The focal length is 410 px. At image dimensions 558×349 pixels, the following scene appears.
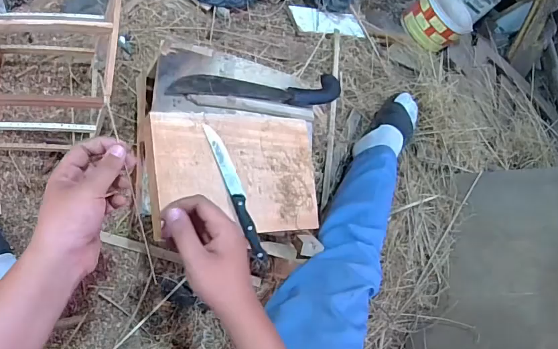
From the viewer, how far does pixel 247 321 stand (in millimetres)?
394

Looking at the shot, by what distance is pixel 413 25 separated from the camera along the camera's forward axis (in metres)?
1.261

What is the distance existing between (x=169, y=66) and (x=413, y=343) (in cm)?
87.9

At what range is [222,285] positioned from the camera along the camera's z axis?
39.8 centimetres

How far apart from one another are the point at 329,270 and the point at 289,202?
129mm

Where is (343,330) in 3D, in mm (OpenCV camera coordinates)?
(106, 226, 585)

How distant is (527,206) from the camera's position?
1.008m

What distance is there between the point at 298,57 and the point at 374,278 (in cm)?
60.7

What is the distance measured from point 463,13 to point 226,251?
129.3 centimetres

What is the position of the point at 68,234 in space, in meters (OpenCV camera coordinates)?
(-0.176, 0.048, 0.313)

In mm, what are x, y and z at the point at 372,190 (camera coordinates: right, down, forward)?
(202, 26, 869)

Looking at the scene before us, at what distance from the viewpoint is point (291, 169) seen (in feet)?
2.317

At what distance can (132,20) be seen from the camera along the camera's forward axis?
0.881m

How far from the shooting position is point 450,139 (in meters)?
1.114

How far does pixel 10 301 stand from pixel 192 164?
0.368 meters

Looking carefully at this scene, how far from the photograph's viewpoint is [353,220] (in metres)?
0.775

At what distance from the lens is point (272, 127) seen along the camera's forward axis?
0.704 meters
